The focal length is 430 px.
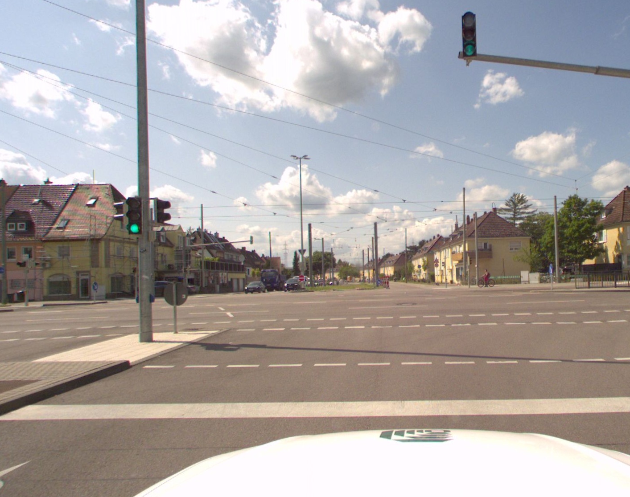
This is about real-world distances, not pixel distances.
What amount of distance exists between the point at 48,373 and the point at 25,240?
4989cm

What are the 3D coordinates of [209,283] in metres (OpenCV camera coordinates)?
(-13.03, 4.77, 61.72)

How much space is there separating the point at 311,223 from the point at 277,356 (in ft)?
166

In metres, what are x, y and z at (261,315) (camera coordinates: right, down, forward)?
(-1.63, 2.28, 15.43)

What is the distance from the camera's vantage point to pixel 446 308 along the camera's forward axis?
14.2 meters

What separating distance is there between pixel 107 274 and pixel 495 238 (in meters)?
45.8

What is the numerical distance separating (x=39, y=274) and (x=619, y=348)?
5446 cm

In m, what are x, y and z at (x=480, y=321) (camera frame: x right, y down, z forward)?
(4.54, 1.96, 11.03)

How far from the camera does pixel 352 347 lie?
8.38 metres

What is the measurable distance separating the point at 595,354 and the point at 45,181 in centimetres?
6171

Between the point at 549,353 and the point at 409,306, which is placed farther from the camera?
the point at 409,306

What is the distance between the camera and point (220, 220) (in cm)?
3541

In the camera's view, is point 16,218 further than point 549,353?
Yes

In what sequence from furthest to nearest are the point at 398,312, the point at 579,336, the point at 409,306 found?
the point at 409,306, the point at 398,312, the point at 579,336

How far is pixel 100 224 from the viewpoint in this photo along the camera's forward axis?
51386 millimetres

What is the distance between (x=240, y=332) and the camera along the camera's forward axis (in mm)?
11335

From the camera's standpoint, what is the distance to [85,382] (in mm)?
6803

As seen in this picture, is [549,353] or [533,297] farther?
[533,297]

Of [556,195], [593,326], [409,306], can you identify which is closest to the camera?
[593,326]

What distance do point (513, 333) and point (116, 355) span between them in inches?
314

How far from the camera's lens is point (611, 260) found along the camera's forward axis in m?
41.1

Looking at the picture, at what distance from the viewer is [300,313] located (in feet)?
49.7

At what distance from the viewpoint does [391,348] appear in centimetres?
814
